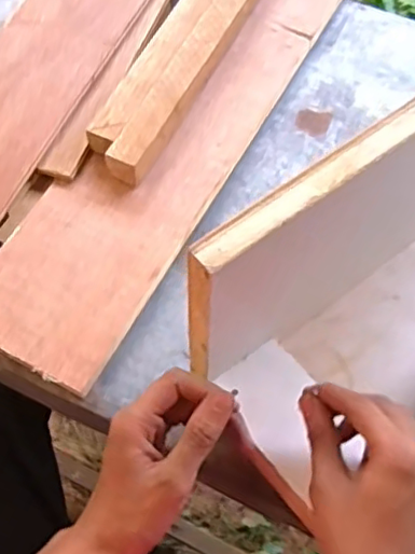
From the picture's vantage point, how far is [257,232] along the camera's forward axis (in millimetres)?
355

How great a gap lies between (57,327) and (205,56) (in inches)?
11.64

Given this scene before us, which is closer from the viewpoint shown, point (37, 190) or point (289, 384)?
point (289, 384)

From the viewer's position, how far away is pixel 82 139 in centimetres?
60.9

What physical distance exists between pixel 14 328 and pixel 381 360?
292 mm

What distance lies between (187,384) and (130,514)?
8.4cm

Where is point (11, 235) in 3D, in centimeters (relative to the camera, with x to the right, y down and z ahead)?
(-17.3, -3.6, 57.0)

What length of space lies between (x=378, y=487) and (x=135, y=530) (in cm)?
14.2

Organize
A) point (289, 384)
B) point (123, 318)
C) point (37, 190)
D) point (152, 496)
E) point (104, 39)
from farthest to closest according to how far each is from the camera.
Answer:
point (104, 39) → point (37, 190) → point (123, 318) → point (289, 384) → point (152, 496)

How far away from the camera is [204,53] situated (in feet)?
2.088

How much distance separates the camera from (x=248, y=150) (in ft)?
2.113

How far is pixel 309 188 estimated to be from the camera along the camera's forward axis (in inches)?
14.68

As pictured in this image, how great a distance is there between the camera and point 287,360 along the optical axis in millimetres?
493

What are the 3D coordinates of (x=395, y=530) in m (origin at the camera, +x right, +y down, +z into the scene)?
(0.101, 0.139, 0.357)

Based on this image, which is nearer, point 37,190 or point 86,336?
point 86,336

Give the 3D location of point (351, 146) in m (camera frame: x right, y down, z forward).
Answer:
(0.082, -0.075, 0.390)

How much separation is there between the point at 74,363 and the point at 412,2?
1.332m

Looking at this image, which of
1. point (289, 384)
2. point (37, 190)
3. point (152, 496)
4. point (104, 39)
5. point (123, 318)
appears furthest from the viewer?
point (104, 39)

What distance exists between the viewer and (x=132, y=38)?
0.672 meters

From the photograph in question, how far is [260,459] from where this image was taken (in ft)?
1.478

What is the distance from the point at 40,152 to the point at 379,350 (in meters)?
0.345

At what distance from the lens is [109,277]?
1.788 feet

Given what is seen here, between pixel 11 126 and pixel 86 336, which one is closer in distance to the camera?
pixel 86 336
